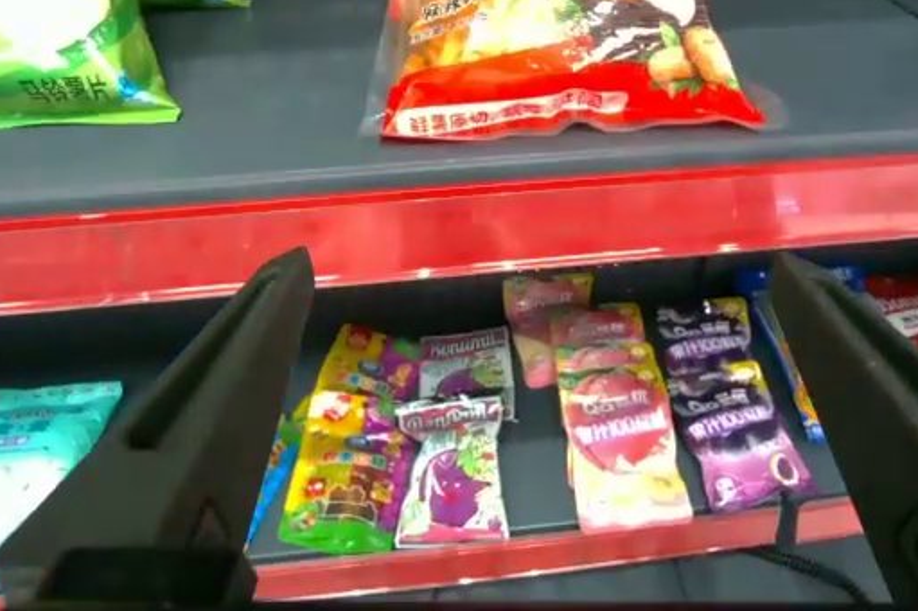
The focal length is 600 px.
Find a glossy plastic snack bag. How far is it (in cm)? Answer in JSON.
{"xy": [566, 45], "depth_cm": 26.4}
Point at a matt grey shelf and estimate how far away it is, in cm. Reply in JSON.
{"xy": [286, 126], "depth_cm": 28.5}
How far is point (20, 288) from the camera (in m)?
0.254
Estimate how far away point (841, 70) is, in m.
0.325
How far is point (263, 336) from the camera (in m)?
0.097
